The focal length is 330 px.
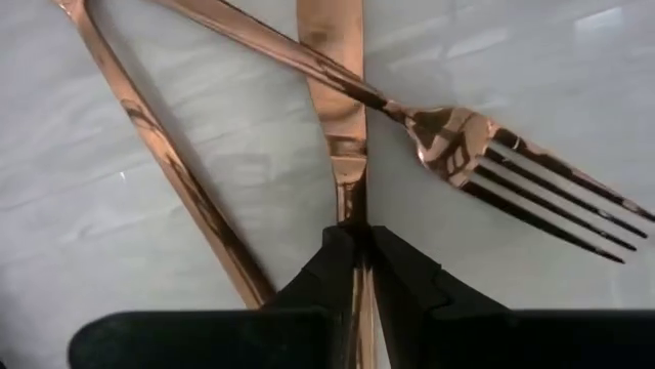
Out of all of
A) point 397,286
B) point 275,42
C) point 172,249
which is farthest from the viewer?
point 172,249

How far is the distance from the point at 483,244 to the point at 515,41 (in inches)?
2.59

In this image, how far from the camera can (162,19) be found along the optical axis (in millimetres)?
99

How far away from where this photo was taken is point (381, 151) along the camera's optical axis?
0.338ft

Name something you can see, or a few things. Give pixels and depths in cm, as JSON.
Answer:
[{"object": "copper knife", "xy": [344, 113], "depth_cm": 9.9}, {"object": "fork", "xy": [481, 154], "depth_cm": 10.2}]

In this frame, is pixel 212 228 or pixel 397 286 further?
pixel 212 228

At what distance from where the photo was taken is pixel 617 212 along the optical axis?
11.0cm

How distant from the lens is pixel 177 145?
10.6 cm

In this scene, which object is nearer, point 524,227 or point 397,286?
point 397,286

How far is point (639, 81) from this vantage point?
3.97 inches

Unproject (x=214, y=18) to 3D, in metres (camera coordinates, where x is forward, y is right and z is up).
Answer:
(0.098, -0.035, 0.050)

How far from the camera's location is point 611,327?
0.116ft

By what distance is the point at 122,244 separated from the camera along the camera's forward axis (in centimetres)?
12.0

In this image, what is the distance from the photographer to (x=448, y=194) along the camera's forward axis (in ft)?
0.354

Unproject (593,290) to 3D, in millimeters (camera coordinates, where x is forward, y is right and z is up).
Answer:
(117, 93, -37)

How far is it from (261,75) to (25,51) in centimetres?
7.8

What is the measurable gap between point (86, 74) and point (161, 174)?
39mm
